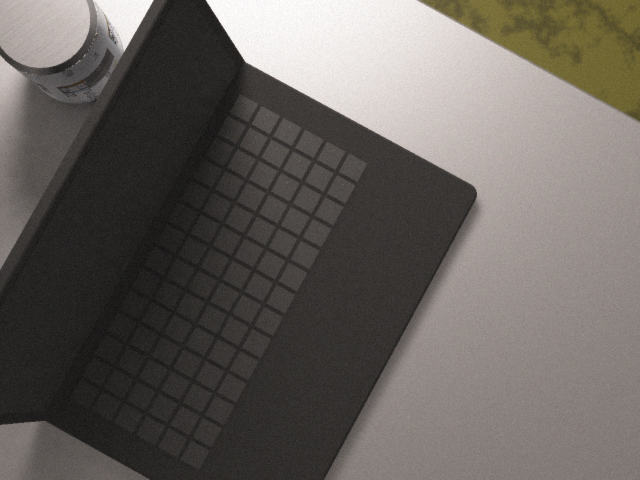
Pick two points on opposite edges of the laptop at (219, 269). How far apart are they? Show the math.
Actual span ≈ 31.0 cm
Edges: (114, 459), (314, 100)
Span in the image = √((314 − 114)² + (459 − 100)²) = 411 px
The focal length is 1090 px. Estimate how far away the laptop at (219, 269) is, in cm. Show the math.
Distance = focal length × actual span ÷ span in the image = 1090 × 31.0 ÷ 411 = 82.2 cm
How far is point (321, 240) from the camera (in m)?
0.823
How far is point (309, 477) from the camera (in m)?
0.812
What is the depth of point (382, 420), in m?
0.827
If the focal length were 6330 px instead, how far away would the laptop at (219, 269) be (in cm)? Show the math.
Distance = focal length × actual span ÷ span in the image = 6330 × 31.0 ÷ 411 = 477.4 cm
